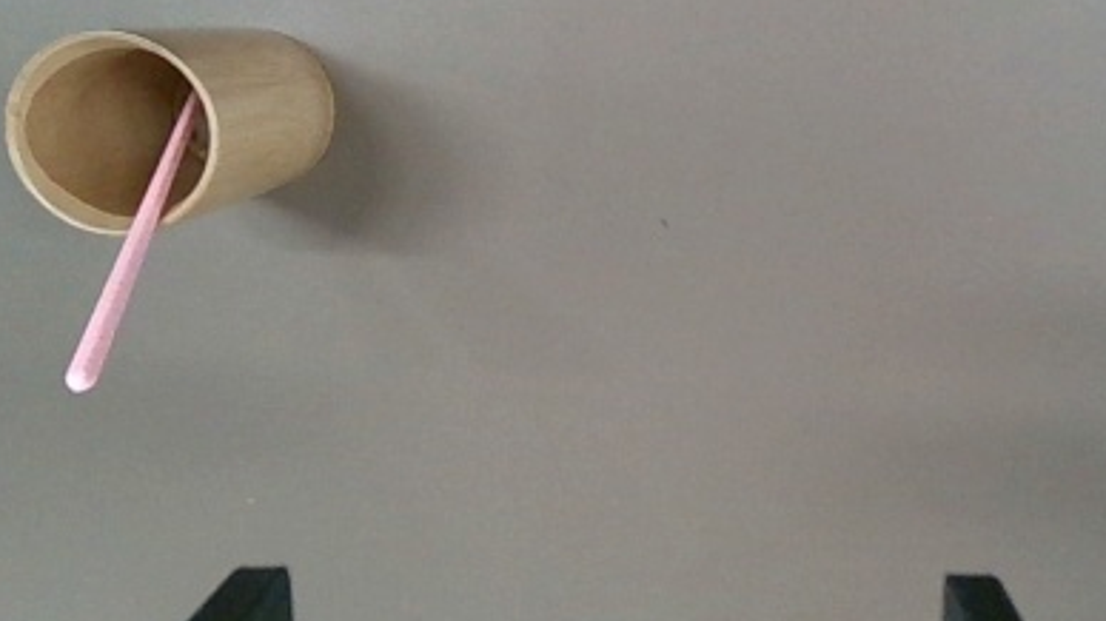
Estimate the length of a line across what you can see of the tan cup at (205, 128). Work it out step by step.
Real size ≈ 13.9 cm
Opposite edges: (6, 135), (331, 125)
Apparent size = √((331 - 6)² + (135 - 125)²) = 325 px
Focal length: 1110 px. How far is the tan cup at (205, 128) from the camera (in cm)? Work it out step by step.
Distance = focal length × real size / apparent size = 1110 × 13.9 / 325 = 47.5 cm
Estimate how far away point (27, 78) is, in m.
0.416
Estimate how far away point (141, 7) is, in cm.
53.6
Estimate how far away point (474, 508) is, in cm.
57.2
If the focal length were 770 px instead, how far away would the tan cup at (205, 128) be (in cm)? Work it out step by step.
Distance = focal length × real size / apparent size = 770 × 13.9 / 325 = 32.9 cm
